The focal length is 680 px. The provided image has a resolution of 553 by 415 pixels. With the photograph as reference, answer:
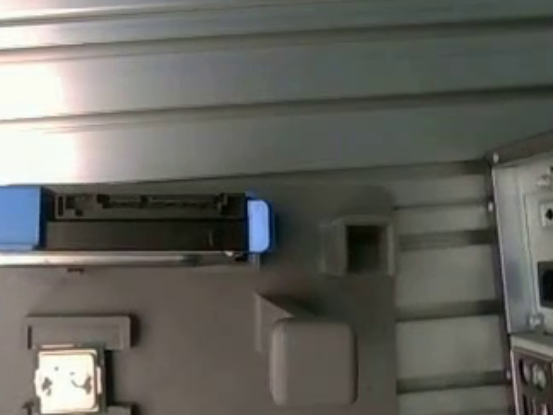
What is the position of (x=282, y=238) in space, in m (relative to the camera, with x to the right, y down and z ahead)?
(0.003, 0.017, 0.373)

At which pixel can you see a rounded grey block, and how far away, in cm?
[314, 361], 23.0 cm

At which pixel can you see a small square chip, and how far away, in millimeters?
(67,381), 342 millimeters

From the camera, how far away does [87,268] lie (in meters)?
0.357

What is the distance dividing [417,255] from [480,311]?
0.048m

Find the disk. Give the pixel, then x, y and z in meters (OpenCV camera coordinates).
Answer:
[99, 226], at (-0.057, 0.006, 0.216)

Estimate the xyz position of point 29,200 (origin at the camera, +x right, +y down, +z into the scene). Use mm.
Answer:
(-78, -2, 208)

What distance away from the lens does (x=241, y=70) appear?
0.380 m

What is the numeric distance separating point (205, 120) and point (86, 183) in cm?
7.5

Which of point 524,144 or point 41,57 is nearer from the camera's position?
point 524,144

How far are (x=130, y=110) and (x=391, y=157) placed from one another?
0.149 meters

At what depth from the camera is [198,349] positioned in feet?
1.192

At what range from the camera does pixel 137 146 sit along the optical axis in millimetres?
371

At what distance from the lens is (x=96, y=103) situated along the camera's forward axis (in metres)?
0.370

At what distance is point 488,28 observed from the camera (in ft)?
1.305

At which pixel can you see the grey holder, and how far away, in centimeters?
(183,316), 36.3 centimeters

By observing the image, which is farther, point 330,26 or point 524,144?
point 330,26

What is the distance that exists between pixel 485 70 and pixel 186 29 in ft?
0.561

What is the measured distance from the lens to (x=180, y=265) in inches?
14.20

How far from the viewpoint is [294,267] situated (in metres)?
0.373
